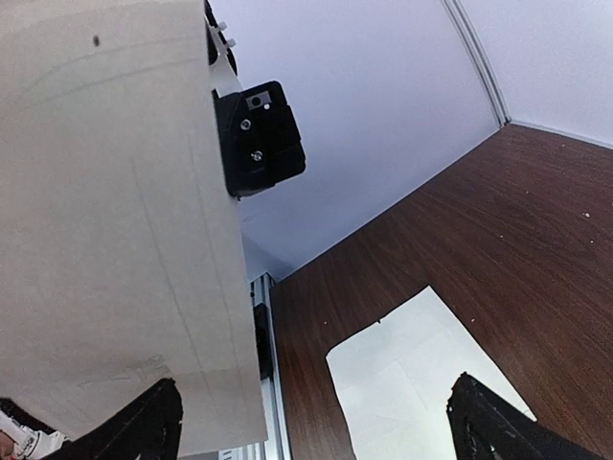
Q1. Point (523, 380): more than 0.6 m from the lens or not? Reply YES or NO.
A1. NO.

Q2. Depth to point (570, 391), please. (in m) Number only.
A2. 0.221

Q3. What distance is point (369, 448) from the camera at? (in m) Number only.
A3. 0.308

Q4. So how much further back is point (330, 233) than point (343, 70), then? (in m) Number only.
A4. 0.131

